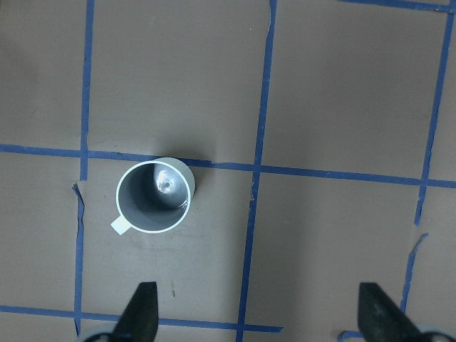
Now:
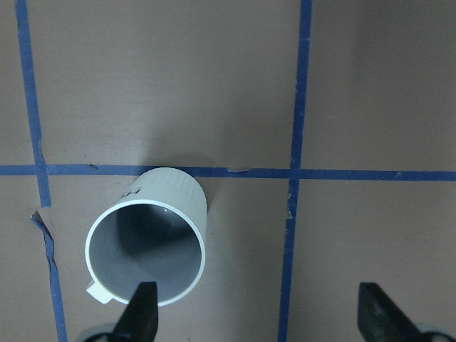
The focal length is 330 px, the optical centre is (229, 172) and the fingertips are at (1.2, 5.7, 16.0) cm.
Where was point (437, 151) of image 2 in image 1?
[354, 158]
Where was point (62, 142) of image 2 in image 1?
[101, 135]
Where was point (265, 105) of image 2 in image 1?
[239, 120]
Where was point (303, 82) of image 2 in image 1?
[264, 107]
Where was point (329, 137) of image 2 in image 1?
[281, 144]
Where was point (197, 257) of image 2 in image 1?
[184, 219]
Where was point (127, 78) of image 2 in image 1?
[149, 97]
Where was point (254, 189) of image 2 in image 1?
[228, 177]
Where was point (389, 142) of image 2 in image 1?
[321, 150]
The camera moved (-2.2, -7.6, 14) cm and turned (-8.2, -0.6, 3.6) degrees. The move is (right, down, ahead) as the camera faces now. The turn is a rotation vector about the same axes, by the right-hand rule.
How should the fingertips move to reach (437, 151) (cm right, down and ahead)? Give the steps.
In image 1: (354, 158)
Lens distortion: small
With the camera's turn undone = (354, 158) rotated by (8.2, 0.6, -3.6) degrees = (358, 102)
Disparity in x = 358 - 437 = -79 px
Pixels from centre = 358 - 229 = 129 px
Depth = (focal length * move right - pixels from centre * move ahead) / disparity = (330 * (-2.2) - 129 * 14) / (-79) = (-726 - 1806) / (-79) = -2532 / (-79) = 32.1 cm
Right of the camera = (x - centre x) * depth / focal length = (437 - 229) * 32.1 / 330 = 20.2 cm
Down from the camera = (y - centre y) * depth / focal length = (151 - 172) * 32.1 / 330 = -2.0 cm
From the fingertips = (right, down, depth) - fingertips = (20.2, -2.0, 32.1) - (1.2, 5.7, 16.0) = (19.0, -7.7, 16.1) cm
Would closing now pinch that exact spot? no
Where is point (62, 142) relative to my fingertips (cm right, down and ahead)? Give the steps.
In image 1: (101, 135)
Lens distortion: small
With the camera's turn undone = (101, 135) rotated by (8.2, 0.6, -3.6) degrees = (98, 95)
Disparity in y = 95 - 142 = -47 px
Pixels from centre = 95 - 172 = -77 px
Depth = (focal length * move down - pixels from centre * move ahead) / disparity = (330 * (-7.6) - (-77) * 14) / (-47) = (-2508 - (-1078)) / (-47) = -1430 / (-47) = 30.4 cm
Right of the camera = (x - centre x) * depth / focal length = (62 - 229) * 30.4 / 330 = -15.4 cm
Down from the camera = (y - centre y) * depth / focal length = (142 - 172) * 30.4 / 330 = -2.8 cm
From the fingertips = (right, down, depth) - fingertips = (-15.4, -2.8, 30.4) - (1.2, 5.7, 16.0) = (-16.6, -8.5, 14.4) cm
Would closing now pinch that exact spot? no
